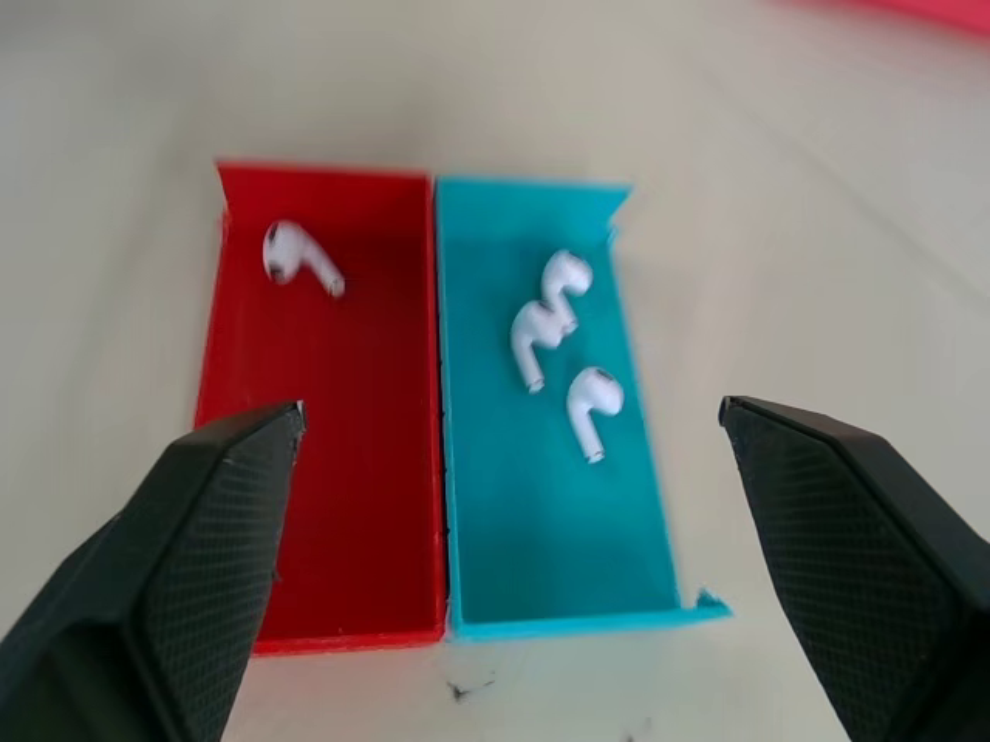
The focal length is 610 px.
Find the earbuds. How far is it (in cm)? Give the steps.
Pixel: (300, 254)
Opposite edges: (283, 284), (321, 245)
Size in the image = √((321 − 283)² + (284 − 245)²) = 54 px
Physical size ≈ 2.0 cm
Depth = focal length × physical size / size in the image = 610 × 2.0 / 54 = 22.6 cm
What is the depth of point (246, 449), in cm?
7.9
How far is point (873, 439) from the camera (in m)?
0.07
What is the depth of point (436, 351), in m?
0.20
